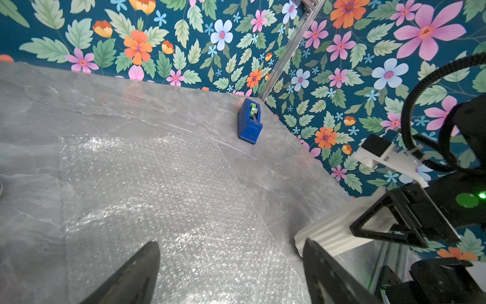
When listing objects in order starting from the image's right edge, does the vase located at <331, 231> come before or after the gripper?
Answer:
before
Someone who gets it right says the blue tape dispenser located at <250, 124> is on which side of the gripper in the camera view, left or right?
Answer:
right
Using a heat-style depth colormap where near is light and far is dark, would the vase located at <331, 231> or the blue tape dispenser located at <250, 124> be the darker patch? Answer the vase located at <331, 231> or the blue tape dispenser located at <250, 124>.
Answer:
the blue tape dispenser
Starting a slow downward pan at the top of the picture, which would a viewer see before the other: the vase located at <331, 231> or the blue tape dispenser located at <250, 124>?
Answer:
the blue tape dispenser
Printing this photo line by line beginning at the top, would the blue tape dispenser located at <250, 124> start printing later than the vase located at <331, 231>?
Answer:
no
Adding atmospheric haze in post, where far objects fade toward gray, which of the vase located at <331, 231> or the blue tape dispenser located at <250, 124> would keep more of its original color?
Answer:
the vase
